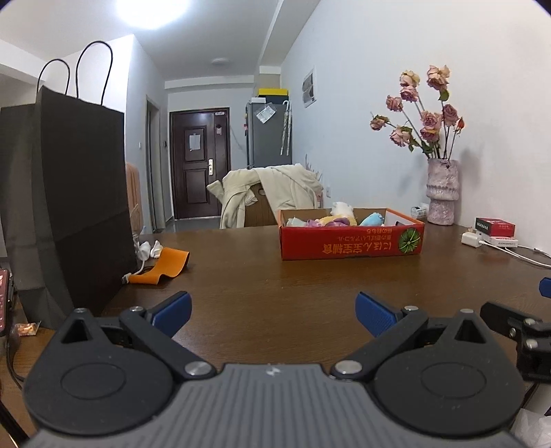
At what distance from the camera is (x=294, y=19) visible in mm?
2047

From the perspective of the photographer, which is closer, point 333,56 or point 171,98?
point 333,56

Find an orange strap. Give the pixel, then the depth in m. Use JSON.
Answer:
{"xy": [163, 265], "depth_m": 0.471}

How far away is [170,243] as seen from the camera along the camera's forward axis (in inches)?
26.09

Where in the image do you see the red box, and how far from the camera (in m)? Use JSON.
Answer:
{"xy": [351, 237], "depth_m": 0.503}

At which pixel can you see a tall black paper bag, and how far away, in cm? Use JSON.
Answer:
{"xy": [65, 206], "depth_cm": 24.6}

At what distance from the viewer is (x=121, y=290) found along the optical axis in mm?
383

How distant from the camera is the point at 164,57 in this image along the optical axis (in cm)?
290.2

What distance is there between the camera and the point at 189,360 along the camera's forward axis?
62 mm

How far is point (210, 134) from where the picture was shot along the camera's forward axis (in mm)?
4555

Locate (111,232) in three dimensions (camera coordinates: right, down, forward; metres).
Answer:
(-0.279, 0.005, 0.374)

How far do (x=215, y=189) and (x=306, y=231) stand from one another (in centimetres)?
92.7

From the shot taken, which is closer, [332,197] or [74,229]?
[74,229]

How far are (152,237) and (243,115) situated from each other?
4.405m

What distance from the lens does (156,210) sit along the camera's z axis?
3968 millimetres

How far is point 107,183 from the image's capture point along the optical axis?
14.41 inches

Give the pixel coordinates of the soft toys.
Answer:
(339, 215)

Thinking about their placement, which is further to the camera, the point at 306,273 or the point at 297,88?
the point at 297,88

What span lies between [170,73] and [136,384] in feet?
15.666

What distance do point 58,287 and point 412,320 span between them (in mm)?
358

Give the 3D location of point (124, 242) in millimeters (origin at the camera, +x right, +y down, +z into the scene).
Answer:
(-284, 23, 427)

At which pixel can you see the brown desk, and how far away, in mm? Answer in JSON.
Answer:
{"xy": [275, 275], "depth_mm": 453}
